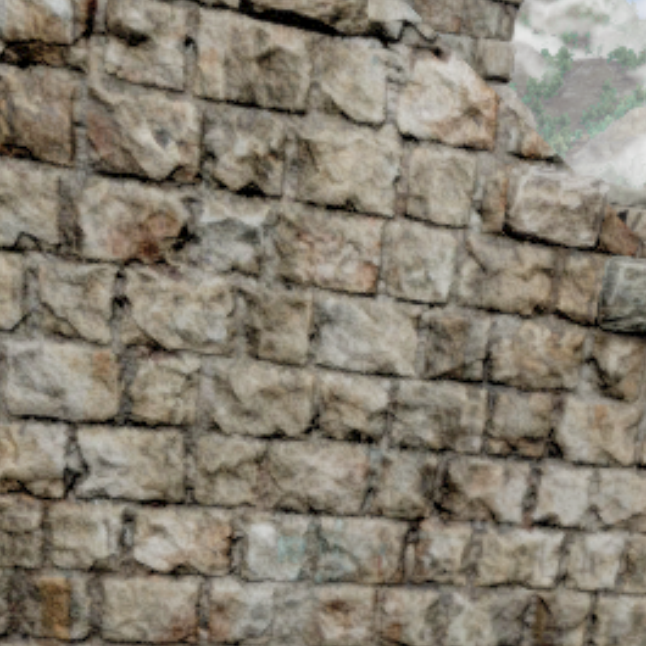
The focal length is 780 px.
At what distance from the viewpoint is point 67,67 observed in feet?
15.5

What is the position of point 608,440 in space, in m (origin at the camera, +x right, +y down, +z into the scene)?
(1.99, 0.81, 5.14)

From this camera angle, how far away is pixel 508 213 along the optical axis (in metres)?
4.96

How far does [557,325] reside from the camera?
5.06 meters

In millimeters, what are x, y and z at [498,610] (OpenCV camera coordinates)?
(1247, 2040, 5162)

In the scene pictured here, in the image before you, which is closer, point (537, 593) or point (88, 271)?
point (88, 271)

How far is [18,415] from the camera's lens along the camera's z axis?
4.81m

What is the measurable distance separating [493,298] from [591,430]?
1150mm

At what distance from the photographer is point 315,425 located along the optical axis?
496cm

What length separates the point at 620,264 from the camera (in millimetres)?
4976

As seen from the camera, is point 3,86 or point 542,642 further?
point 542,642

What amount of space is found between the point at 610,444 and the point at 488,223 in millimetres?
1733

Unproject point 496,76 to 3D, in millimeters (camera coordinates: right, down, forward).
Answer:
(2046, -2734, 9386)

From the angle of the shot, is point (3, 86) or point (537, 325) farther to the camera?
point (537, 325)

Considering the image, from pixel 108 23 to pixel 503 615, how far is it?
4.35m

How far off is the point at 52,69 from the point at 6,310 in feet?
4.34

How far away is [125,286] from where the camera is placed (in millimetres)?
4815

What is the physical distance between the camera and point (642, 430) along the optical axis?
5.16 meters

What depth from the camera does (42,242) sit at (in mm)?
4773

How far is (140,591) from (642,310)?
12.2 feet

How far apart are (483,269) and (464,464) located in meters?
1.27
